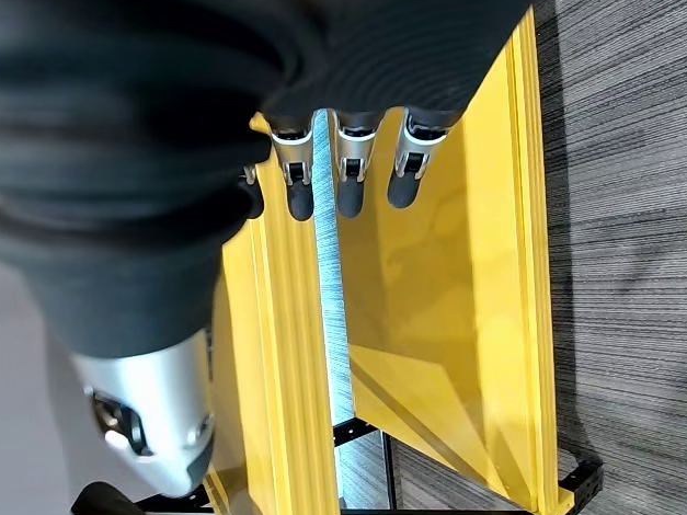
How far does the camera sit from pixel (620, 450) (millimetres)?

around 540mm

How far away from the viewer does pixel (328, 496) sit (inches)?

around 10.0in

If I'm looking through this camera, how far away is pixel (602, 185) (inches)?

around 21.2in

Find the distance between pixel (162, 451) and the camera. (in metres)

around 0.078m

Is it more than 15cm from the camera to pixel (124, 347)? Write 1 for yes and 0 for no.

0

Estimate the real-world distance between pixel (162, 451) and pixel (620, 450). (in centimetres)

around 70.8cm

